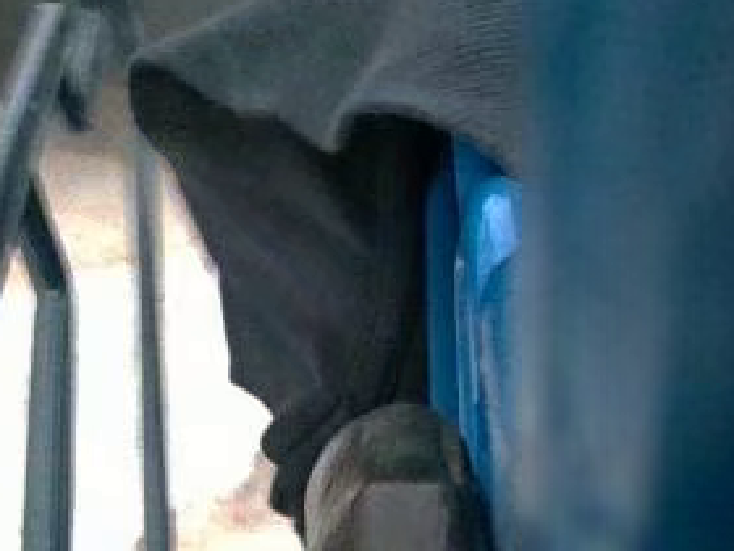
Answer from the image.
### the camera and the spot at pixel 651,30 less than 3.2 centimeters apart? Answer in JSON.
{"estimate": false}

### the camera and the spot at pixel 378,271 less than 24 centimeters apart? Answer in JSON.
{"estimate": true}

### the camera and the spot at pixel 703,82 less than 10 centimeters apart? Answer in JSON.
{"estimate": true}

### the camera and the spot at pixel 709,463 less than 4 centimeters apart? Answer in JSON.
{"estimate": false}

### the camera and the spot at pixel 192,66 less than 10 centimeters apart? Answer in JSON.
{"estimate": false}

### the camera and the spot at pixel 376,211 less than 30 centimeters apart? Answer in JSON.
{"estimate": true}

